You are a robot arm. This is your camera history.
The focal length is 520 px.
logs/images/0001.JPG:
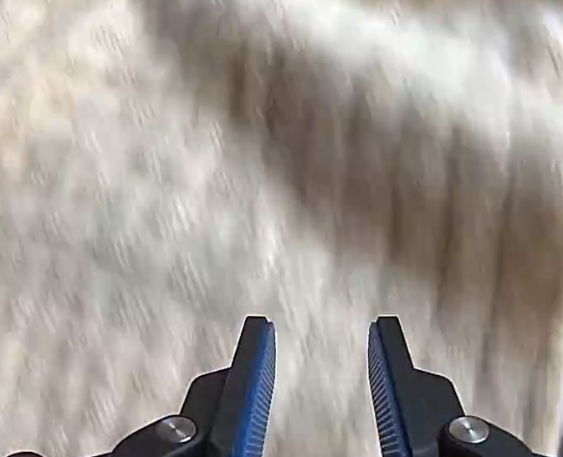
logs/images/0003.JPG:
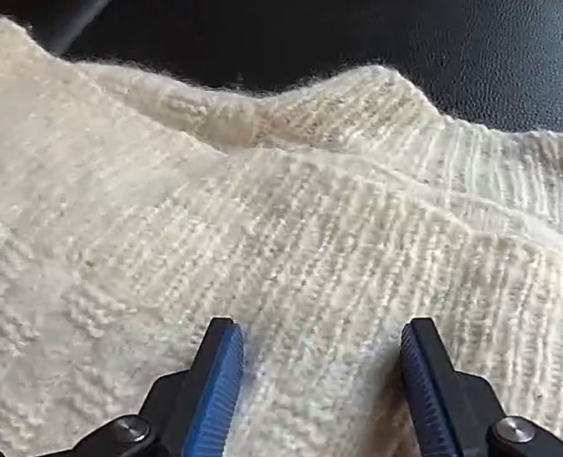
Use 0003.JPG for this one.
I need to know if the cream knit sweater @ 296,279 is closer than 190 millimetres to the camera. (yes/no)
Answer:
yes
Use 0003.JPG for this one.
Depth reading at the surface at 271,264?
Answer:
about 146 millimetres
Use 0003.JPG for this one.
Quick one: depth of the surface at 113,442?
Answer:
about 77 millimetres
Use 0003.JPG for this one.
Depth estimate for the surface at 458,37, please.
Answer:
about 222 millimetres
